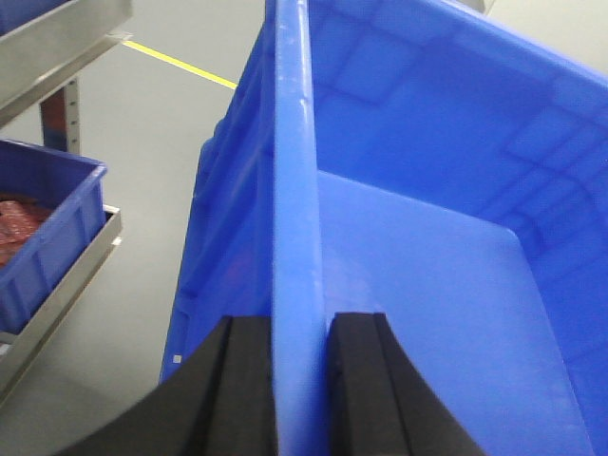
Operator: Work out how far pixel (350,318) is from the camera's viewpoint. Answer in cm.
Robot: It's 10.7 cm away.
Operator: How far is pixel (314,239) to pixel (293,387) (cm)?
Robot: ~3.3 cm
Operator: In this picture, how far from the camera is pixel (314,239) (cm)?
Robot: Around 11.0 cm.
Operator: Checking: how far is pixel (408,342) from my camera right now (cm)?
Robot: It's roughly 33.6 cm from the lens.
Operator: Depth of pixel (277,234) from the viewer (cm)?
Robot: The depth is 10.4 cm.
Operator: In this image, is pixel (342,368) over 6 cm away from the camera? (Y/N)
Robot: Y
